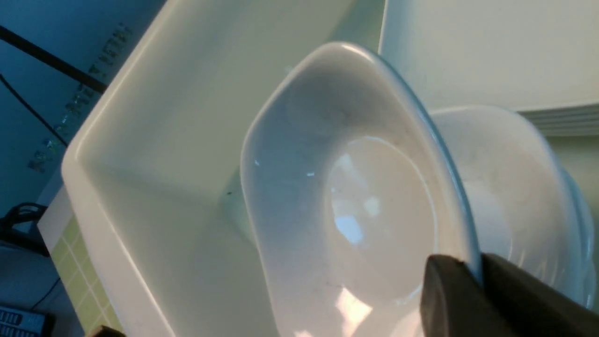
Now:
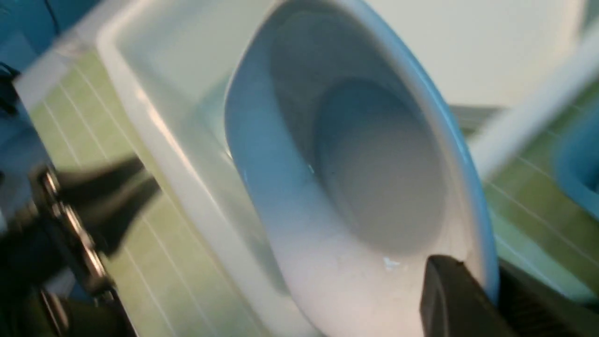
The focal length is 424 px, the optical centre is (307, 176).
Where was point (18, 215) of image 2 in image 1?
moved
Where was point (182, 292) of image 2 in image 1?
out of view
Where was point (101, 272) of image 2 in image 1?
out of view
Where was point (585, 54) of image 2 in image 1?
out of view
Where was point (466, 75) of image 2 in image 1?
[585, 15]
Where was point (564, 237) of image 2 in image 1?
out of view
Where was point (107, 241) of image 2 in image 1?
moved
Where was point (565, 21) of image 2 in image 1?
out of view
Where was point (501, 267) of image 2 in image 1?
on the gripper
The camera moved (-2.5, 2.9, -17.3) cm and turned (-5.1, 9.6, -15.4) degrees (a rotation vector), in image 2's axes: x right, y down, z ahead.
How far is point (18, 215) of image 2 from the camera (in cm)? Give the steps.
Same point in image 1: it moved, so can't triangulate
Depth: about 34.0 cm
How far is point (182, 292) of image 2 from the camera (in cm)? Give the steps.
Same point in image 1: out of view, so can't triangulate
Depth: about 45.8 cm
